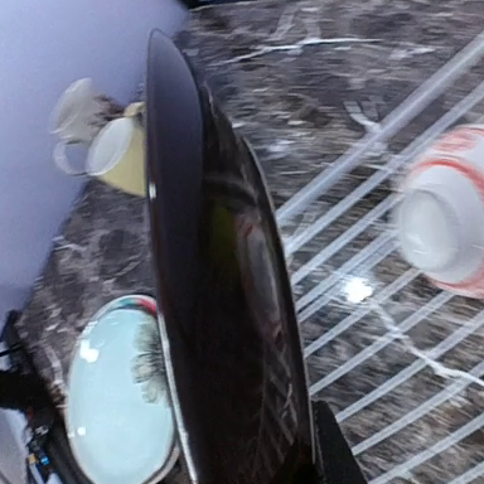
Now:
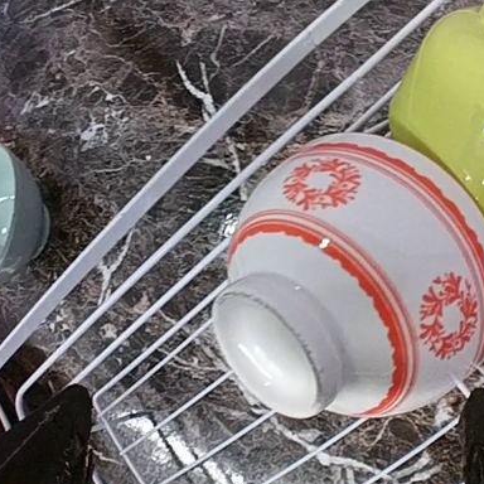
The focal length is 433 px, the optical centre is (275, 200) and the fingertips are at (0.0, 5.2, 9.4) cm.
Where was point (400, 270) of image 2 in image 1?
out of view
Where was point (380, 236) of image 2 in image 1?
out of view
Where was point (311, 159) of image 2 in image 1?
[451, 134]
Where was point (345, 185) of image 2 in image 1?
[470, 142]
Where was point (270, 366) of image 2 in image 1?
[421, 246]
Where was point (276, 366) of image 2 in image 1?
[426, 245]
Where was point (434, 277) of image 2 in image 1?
out of view
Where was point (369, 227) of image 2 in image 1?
[482, 159]
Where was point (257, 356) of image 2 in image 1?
[415, 241]
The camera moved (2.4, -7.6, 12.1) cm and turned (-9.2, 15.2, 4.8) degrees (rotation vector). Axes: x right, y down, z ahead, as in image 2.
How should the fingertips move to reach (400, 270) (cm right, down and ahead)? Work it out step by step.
Same point in image 1: out of view, so can't triangulate
Estimated depth ~ 11.4 cm
Right of the camera = (x - centre x) * depth / focal length = (400 - 275) * 11.4 / 433 = 3.3 cm
Down from the camera = (y - centre y) * depth / focal length = (270 - 200) * 11.4 / 433 = 1.8 cm
Offset = (right, down, depth) - fingertips = (3.3, 1.8, 11.4) - (0.0, 5.2, 9.4) = (3.3, -3.4, 2.0) cm
Would the fingertips close on that exact spot? no
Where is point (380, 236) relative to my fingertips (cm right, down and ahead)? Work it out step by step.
Same point in image 1: out of view, so can't triangulate
Estimated depth ~ 11.7 cm
Right of the camera = (x - centre x) * depth / focal length = (380 - 275) * 11.7 / 433 = 2.8 cm
Down from the camera = (y - centre y) * depth / focal length = (236 - 200) * 11.7 / 433 = 1.0 cm
Offset = (right, down, depth) - fingertips = (2.8, 1.0, 11.7) - (0.0, 5.2, 9.4) = (2.8, -4.2, 2.3) cm
Would the fingertips close on that exact spot? no
